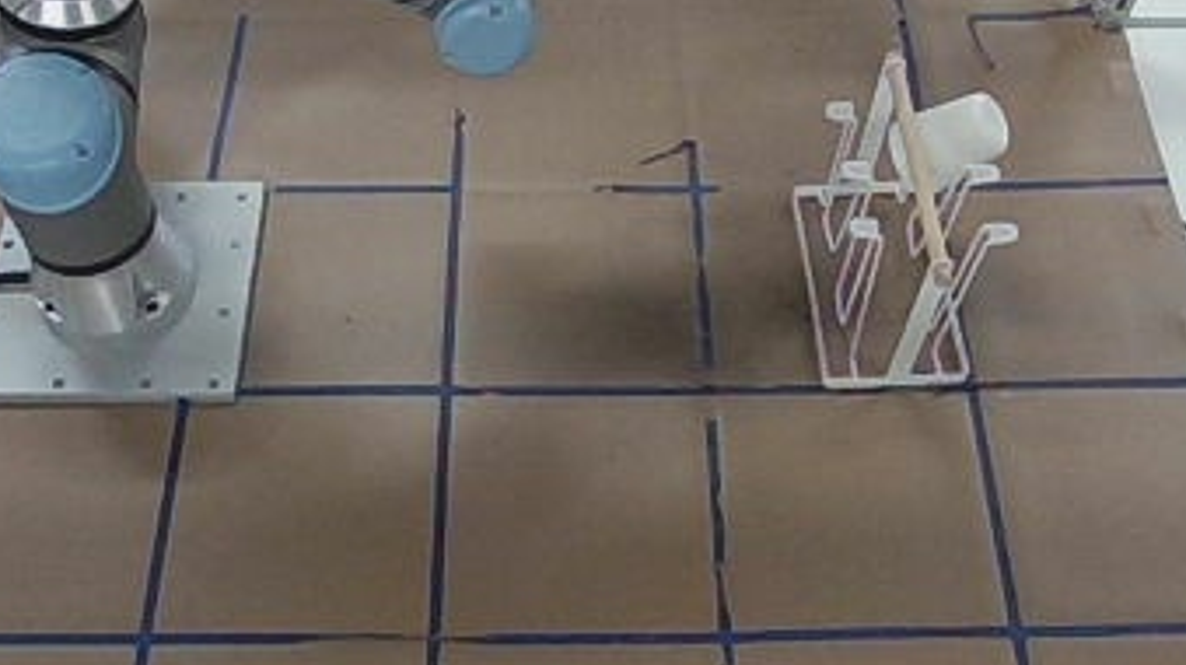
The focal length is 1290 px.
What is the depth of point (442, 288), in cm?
123.6
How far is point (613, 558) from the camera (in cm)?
110.0
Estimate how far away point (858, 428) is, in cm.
115.4
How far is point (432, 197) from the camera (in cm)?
129.7
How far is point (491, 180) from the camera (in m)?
1.30
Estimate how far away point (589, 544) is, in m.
1.11
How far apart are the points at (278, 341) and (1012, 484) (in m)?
0.68
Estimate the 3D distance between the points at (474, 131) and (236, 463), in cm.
44.1
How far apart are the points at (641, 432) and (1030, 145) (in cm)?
52.5
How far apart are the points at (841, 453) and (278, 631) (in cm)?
51.0
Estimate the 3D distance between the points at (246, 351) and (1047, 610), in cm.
74.0
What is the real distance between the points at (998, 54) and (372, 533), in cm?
84.9
